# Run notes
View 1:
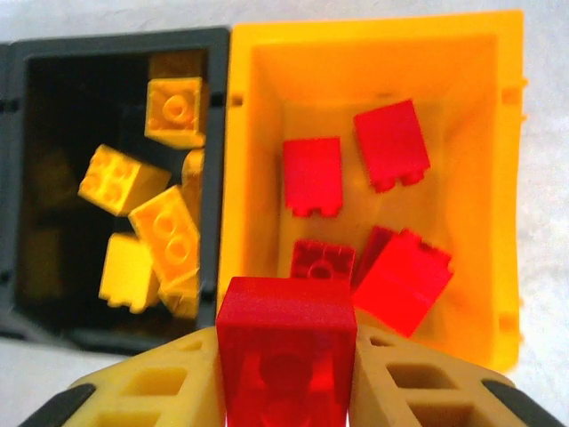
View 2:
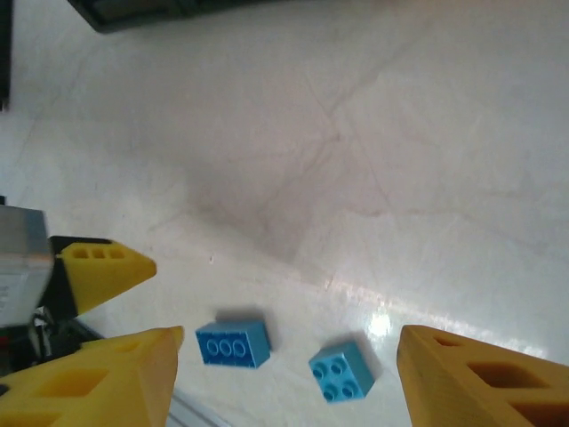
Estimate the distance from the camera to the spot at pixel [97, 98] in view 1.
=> Measured from the camera, the spot at pixel [97, 98] in view 1 is 22.8 cm away.
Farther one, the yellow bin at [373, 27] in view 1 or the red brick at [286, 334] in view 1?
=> When the yellow bin at [373, 27] in view 1 and the red brick at [286, 334] in view 1 are compared by camera distance, the farther is the yellow bin.
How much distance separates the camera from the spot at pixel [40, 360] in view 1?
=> The range from the camera to the spot at pixel [40, 360] in view 1 is 26.5 cm.
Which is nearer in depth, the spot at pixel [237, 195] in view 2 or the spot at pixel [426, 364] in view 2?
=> Between the spot at pixel [237, 195] in view 2 and the spot at pixel [426, 364] in view 2, the one that comes first in depth is the spot at pixel [426, 364] in view 2.
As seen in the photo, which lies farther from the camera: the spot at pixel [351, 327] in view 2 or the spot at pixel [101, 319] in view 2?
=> Of the spot at pixel [351, 327] in view 2 and the spot at pixel [101, 319] in view 2, the camera is farther from the spot at pixel [101, 319] in view 2.
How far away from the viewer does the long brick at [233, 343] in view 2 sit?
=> The image puts the long brick at [233, 343] in view 2 at a depth of 28.4 cm.
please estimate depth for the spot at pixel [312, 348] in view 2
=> The depth of the spot at pixel [312, 348] in view 2 is 26.5 cm.
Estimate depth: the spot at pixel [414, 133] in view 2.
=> The camera is separated from the spot at pixel [414, 133] in view 2 by 19.9 cm.
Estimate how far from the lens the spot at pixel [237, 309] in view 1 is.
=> The spot at pixel [237, 309] in view 1 is at a depth of 8.0 cm.
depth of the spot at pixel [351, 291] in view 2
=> The estimated depth of the spot at pixel [351, 291] in view 2 from the camera is 23.9 cm.
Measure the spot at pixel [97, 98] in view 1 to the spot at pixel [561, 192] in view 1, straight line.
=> A straight line from the spot at pixel [97, 98] in view 1 to the spot at pixel [561, 192] in view 1 would be 29.1 cm long.
